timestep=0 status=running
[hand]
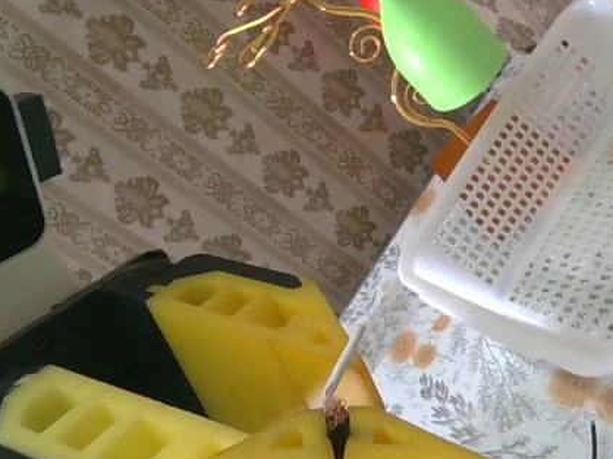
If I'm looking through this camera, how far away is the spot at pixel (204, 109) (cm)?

roughly 74.1 cm

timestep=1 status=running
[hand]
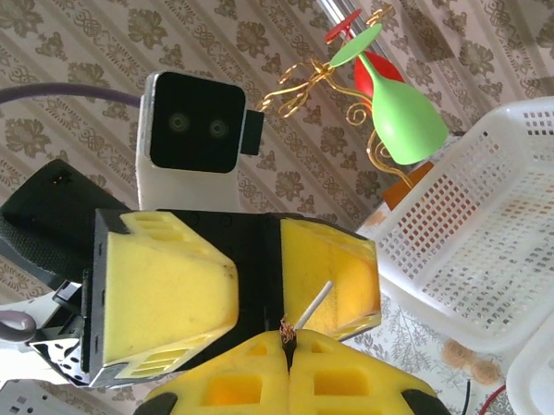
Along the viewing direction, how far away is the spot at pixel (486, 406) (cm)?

roughly 37.0 cm

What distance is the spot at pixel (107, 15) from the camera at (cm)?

roughly 62.9 cm

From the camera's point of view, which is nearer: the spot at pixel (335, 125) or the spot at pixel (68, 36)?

the spot at pixel (68, 36)

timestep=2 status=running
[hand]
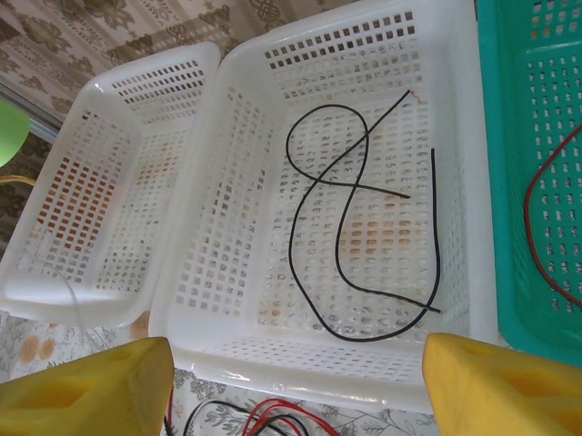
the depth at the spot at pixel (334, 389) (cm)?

roughly 22.0 cm

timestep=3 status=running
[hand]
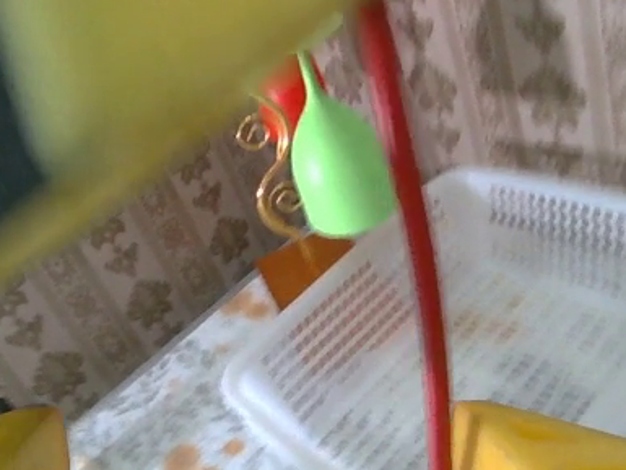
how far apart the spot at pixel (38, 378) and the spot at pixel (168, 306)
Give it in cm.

roughly 18.4 cm

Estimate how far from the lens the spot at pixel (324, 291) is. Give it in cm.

roughly 59.3 cm

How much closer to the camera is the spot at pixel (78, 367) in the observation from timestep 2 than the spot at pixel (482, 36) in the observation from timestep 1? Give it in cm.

48.7 cm

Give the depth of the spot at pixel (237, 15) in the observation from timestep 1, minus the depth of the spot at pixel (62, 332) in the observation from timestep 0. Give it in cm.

54.9 cm

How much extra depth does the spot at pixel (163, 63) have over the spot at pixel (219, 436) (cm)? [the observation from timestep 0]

roughly 61.5 cm

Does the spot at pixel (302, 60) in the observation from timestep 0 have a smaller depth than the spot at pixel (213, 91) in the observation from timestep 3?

nope

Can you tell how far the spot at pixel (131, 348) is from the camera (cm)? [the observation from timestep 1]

roughly 8.6 cm

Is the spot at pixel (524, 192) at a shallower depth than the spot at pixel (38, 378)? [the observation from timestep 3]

yep

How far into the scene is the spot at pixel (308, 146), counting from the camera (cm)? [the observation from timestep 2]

roughly 43.6 cm

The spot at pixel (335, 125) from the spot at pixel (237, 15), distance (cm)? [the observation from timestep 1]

roughly 29.7 cm

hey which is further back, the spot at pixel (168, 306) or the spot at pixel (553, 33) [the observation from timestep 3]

the spot at pixel (168, 306)

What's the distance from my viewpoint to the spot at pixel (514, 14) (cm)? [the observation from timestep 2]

roughly 33.2 cm

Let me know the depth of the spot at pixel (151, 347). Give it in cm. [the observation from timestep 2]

roughly 8.2 cm

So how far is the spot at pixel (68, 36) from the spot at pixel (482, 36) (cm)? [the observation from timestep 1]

roughly 68.0 cm

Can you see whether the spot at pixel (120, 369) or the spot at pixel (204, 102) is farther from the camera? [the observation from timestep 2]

the spot at pixel (204, 102)

